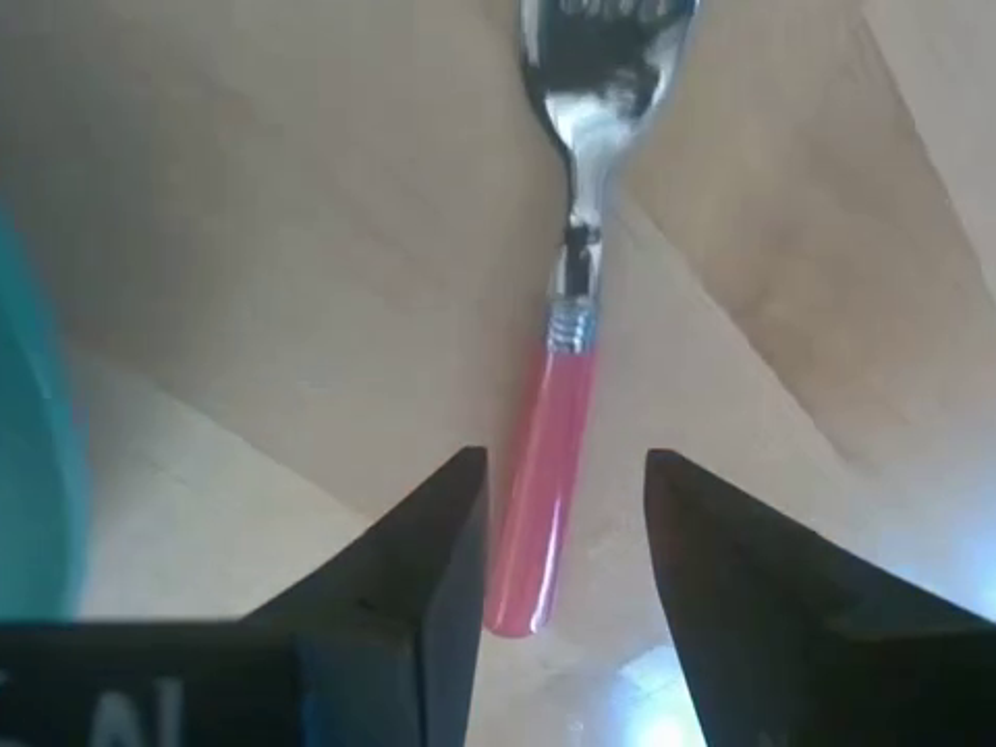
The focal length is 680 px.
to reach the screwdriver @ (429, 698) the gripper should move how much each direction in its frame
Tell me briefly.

I can't find the screwdriver in this picture.

